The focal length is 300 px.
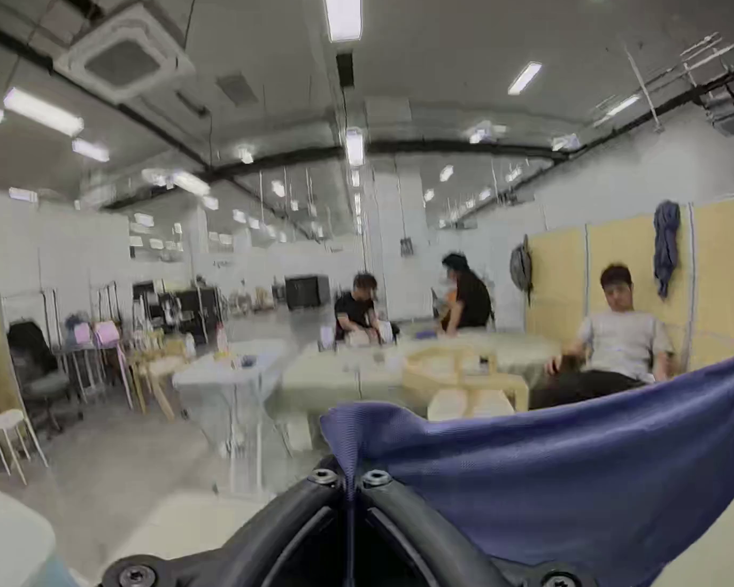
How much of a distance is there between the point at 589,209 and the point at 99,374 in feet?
31.582

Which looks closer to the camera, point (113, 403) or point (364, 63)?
point (113, 403)

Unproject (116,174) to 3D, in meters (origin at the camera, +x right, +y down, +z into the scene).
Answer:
(-5.905, -3.050, 5.298)

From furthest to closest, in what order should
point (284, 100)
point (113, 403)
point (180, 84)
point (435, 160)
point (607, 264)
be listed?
point (435, 160) → point (284, 100) → point (180, 84) → point (113, 403) → point (607, 264)

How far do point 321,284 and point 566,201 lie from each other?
652.7 cm

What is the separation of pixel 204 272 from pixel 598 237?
7.804 meters

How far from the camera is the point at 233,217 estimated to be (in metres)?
7.008

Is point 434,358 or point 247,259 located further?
point 247,259

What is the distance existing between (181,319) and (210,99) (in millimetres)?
4571

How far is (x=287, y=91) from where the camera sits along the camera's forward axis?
521.0 cm

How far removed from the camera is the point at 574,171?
19.651 ft

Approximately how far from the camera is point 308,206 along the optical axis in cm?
713.9

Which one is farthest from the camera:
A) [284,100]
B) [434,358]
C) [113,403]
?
[284,100]

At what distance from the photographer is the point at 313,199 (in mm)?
7116

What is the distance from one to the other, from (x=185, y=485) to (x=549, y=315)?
3.142 m

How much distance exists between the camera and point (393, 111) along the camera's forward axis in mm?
6002

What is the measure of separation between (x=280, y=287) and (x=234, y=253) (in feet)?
4.818

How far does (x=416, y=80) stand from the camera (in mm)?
5340

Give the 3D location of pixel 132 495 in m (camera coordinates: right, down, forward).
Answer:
(-1.418, 1.187, 1.181)

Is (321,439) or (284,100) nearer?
(321,439)

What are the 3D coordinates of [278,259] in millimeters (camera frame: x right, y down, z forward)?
(-2128, -842, 7114)

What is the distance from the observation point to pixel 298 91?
17.243 feet

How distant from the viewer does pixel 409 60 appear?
472.7 cm
